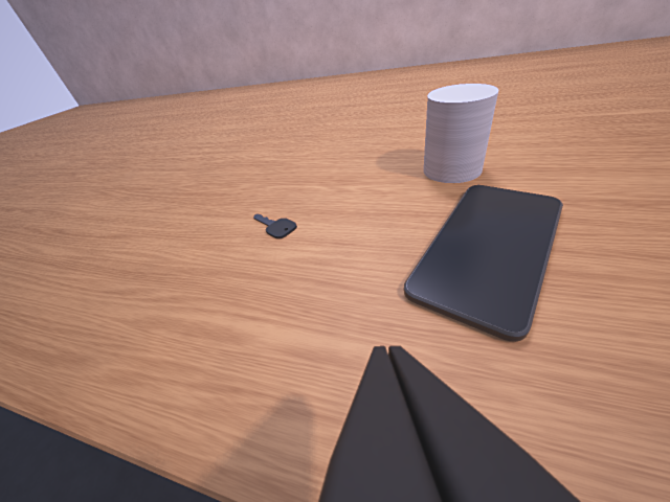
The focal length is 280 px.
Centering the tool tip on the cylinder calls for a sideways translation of 8.9 centimeters right.
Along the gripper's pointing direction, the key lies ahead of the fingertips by 18.4 centimeters.
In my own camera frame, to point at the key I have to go up.
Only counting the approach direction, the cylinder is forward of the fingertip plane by 18.6 centimeters.
